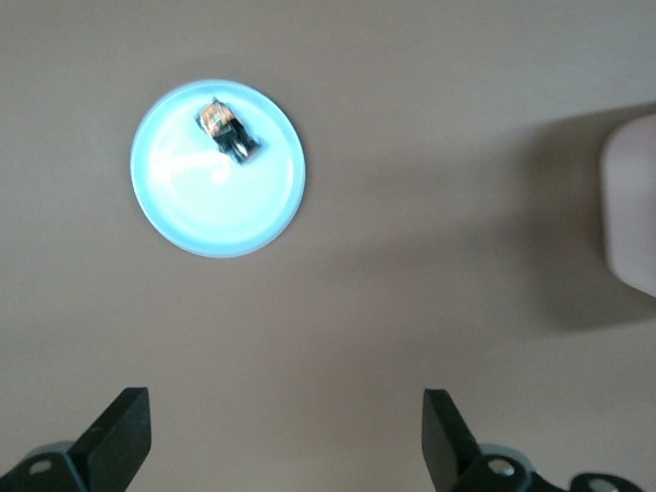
In this photo, of the spot at 541,465 and the spot at 129,271, the more distant one is the spot at 541,465.
The photo places the spot at 143,487 at a depth of 0.566 metres.
Between the spot at 163,50 and the spot at 641,405, the one lying at greater depth is the spot at 641,405.
